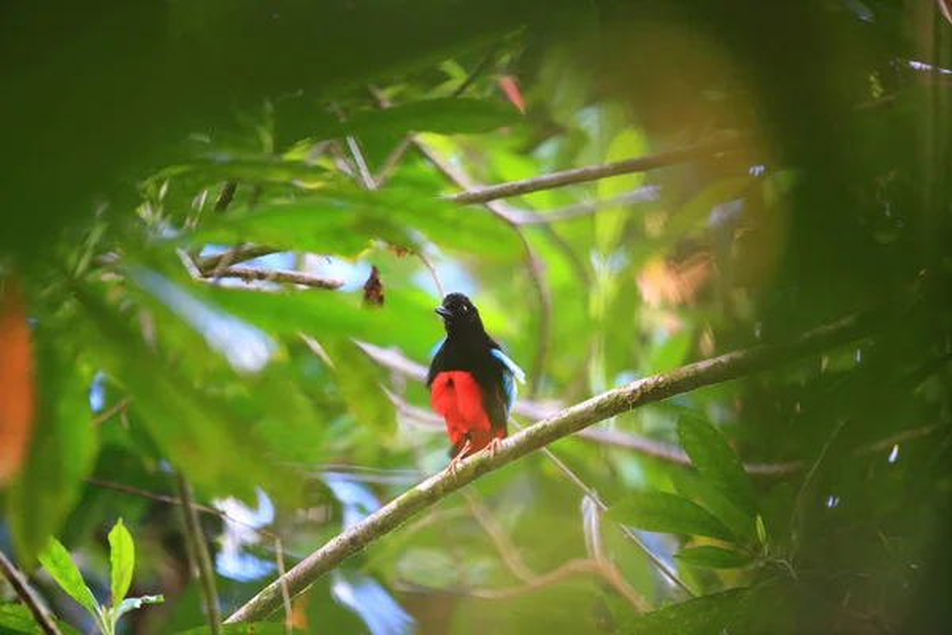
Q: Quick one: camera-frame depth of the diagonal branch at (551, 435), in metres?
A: 1.157 metres
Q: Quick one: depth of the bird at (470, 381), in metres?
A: 1.291 metres
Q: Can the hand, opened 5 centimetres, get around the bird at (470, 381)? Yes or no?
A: no
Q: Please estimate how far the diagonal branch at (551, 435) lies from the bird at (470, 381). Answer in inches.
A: 6.3 inches
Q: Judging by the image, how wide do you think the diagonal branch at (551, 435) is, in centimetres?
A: 2.0 centimetres
